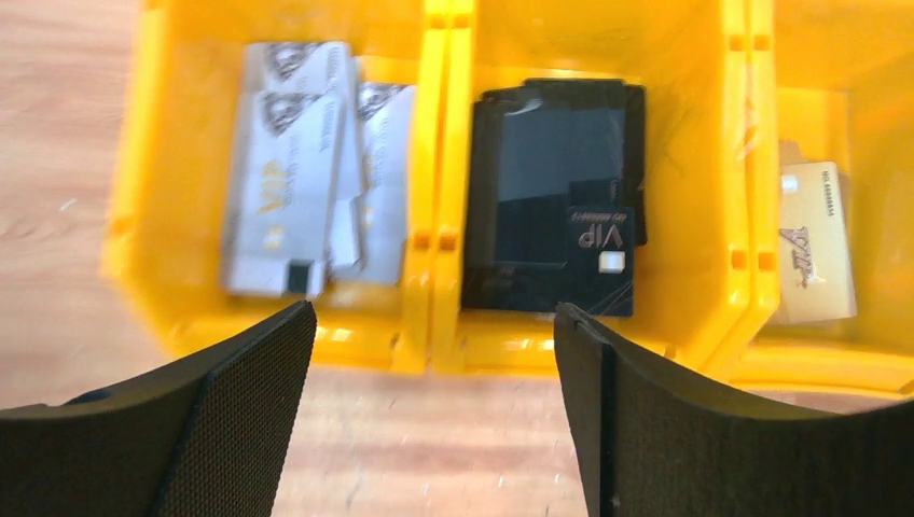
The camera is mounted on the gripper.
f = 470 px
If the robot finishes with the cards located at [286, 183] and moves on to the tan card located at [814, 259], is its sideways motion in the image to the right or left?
Right.
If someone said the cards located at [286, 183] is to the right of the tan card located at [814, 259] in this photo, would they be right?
No.
